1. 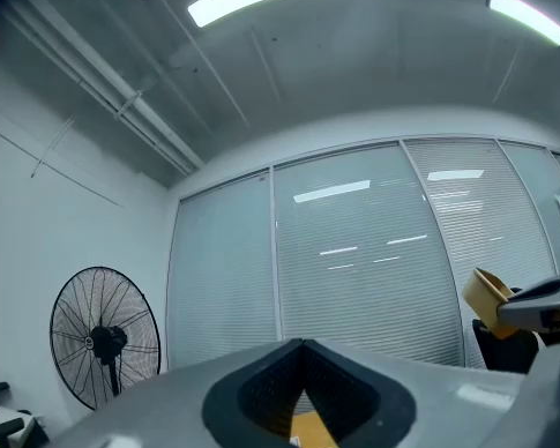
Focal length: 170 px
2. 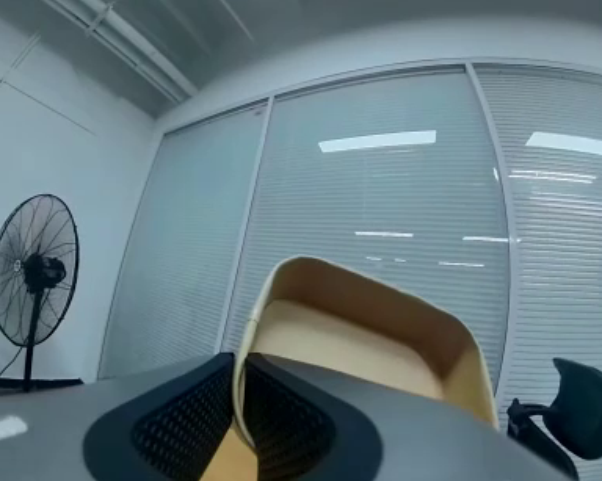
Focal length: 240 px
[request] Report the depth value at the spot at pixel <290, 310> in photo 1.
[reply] 0.93 meters
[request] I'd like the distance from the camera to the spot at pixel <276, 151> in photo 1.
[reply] 1.49 meters
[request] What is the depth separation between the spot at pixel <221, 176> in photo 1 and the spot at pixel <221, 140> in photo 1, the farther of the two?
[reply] 0.28 meters
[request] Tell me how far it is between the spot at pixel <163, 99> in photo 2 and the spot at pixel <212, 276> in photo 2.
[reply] 1.95 meters
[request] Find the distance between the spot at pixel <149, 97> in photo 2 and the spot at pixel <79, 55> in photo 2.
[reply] 0.74 meters
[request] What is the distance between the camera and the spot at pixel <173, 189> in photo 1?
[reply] 1.86 meters
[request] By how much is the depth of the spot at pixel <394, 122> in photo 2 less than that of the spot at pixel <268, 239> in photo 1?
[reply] 0.19 meters
